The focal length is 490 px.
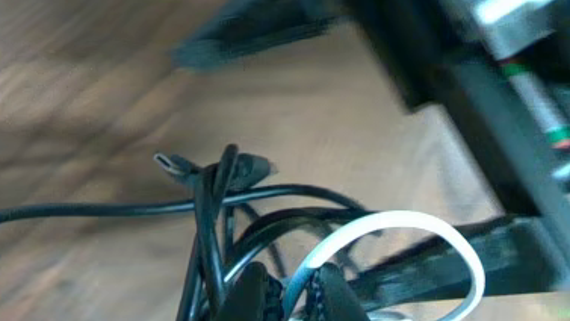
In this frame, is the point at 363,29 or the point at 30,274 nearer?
the point at 363,29

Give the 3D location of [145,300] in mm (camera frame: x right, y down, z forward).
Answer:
(-70, 70, 257)

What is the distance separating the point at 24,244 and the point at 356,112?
0.233m

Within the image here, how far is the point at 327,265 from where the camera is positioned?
3.62 inches

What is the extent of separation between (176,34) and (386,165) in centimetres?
17.6

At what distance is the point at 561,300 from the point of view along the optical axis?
390mm

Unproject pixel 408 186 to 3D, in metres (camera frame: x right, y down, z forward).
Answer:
(0.092, 0.019, 0.365)

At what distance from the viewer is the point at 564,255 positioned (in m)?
0.131

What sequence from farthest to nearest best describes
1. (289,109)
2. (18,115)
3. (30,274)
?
(289,109) > (18,115) > (30,274)

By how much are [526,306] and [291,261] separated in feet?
0.671

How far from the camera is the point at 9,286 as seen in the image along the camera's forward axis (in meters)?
0.233

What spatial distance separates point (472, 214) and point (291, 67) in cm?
18.1

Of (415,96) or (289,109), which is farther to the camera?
(289,109)

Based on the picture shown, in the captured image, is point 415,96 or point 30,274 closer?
point 415,96

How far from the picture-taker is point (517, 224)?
13.3 cm

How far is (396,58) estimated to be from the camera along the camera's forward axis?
19.4 centimetres

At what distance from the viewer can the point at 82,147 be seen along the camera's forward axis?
0.889 ft

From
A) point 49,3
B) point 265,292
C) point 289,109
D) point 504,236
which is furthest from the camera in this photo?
point 289,109

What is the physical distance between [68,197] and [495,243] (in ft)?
0.687

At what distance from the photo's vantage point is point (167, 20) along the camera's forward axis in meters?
0.326

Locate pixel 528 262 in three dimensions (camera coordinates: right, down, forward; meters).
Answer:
(0.065, 0.027, 0.133)

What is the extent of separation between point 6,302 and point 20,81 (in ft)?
0.381

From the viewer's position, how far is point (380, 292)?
145 mm
